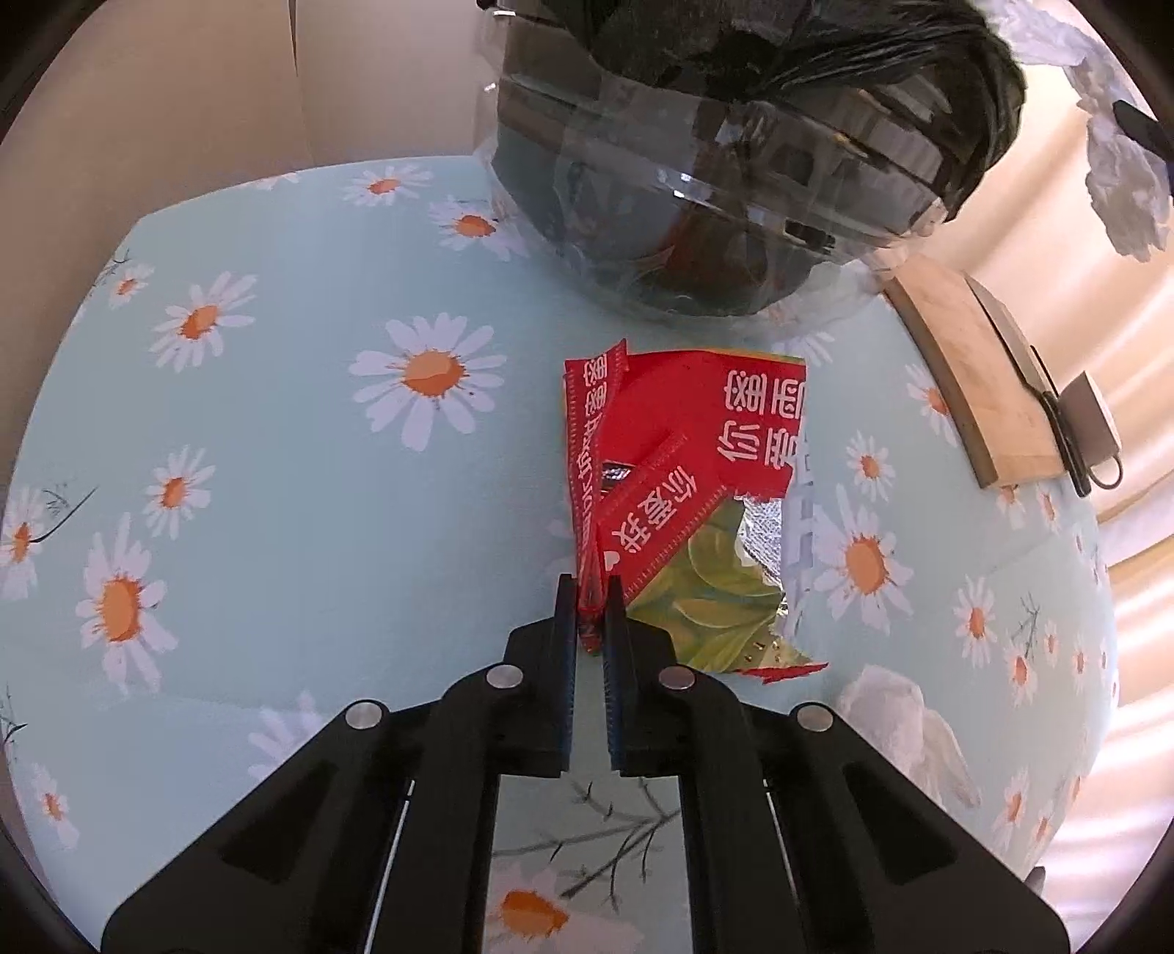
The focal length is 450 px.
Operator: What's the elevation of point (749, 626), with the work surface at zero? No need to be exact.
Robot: It's 2 cm up.
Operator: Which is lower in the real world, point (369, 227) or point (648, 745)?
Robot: It's point (369, 227).
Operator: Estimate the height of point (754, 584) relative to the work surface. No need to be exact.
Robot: It's 2 cm up.
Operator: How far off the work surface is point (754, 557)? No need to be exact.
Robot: It's 2 cm up.
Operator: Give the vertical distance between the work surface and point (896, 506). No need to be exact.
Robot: Its height is 0 cm.
